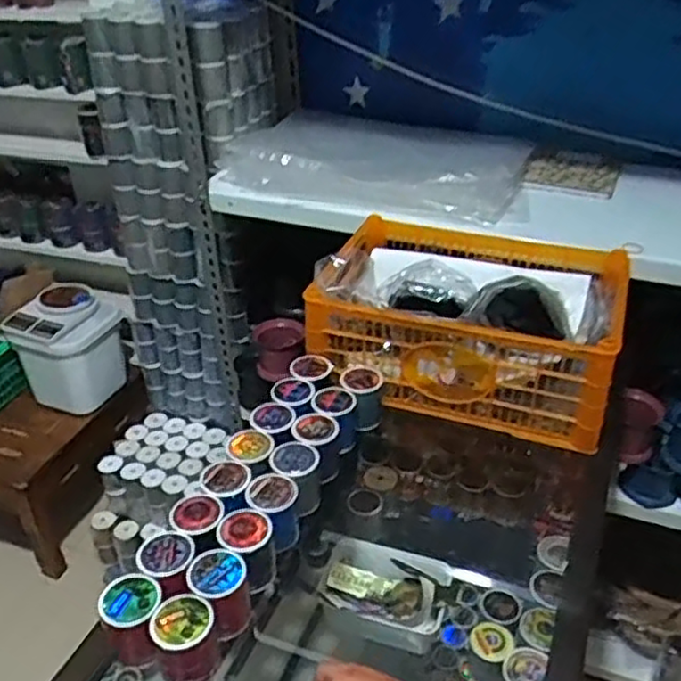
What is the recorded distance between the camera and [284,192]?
1200 millimetres

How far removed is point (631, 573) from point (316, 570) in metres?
0.80

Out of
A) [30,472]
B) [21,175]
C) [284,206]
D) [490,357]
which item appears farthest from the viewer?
[21,175]

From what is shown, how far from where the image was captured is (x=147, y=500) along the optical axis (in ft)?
5.09

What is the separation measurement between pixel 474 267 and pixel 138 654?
71.0 cm

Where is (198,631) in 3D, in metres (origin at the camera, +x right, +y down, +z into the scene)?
(-0.124, 0.254, 0.620)

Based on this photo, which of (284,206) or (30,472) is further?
(30,472)

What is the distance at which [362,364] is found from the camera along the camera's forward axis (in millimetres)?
968

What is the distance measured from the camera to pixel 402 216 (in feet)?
3.75

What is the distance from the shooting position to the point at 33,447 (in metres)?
1.69

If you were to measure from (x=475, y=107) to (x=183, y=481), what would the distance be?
0.99 meters

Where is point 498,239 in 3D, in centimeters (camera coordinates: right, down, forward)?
(24.0, -15.3, 107.7)

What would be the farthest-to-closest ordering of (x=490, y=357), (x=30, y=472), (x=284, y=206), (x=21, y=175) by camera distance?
(x=21, y=175), (x=30, y=472), (x=284, y=206), (x=490, y=357)

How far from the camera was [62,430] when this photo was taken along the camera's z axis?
1.72m

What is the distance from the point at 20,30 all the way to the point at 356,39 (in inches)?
31.10

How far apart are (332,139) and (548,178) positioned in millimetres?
394

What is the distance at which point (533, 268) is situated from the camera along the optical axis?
105.6 cm

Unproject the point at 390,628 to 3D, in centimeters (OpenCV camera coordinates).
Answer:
(6.8, 39.0, 96.2)

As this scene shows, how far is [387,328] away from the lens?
915mm

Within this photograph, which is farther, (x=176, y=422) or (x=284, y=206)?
(x=176, y=422)

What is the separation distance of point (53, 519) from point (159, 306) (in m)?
0.60

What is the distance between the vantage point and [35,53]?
5.151 ft
